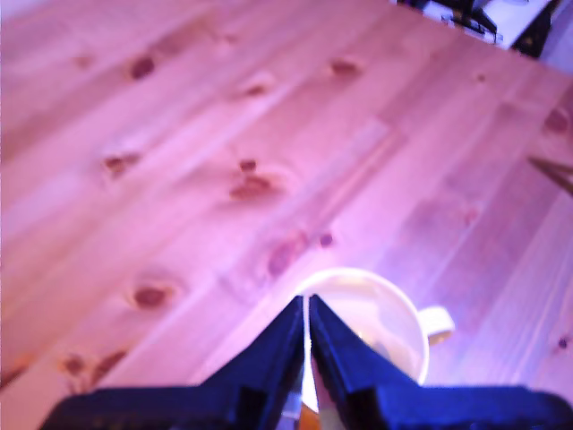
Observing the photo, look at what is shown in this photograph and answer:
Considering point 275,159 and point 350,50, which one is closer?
point 275,159

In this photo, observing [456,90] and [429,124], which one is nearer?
[429,124]

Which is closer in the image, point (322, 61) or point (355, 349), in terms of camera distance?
point (355, 349)

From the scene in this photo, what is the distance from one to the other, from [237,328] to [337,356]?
231 mm

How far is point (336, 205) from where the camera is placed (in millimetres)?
366

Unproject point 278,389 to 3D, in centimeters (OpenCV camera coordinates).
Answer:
(-0.2, 3.2, 7.7)

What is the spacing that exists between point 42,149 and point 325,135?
0.922 feet

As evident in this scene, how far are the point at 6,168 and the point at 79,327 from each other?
0.189m

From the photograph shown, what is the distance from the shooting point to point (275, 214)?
0.361 meters

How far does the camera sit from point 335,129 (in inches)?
16.40

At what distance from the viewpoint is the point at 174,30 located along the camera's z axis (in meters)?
0.504

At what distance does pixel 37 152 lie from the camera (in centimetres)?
39.8

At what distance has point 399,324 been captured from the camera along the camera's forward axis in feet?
0.803

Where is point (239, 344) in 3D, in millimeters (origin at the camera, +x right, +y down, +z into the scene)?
(-37, 93, 300)

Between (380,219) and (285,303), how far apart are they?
0.376 feet

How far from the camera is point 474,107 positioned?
0.434m

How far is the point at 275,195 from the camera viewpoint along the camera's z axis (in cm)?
37.2

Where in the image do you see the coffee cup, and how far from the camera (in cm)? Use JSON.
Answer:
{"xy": [372, 313], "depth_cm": 26.1}
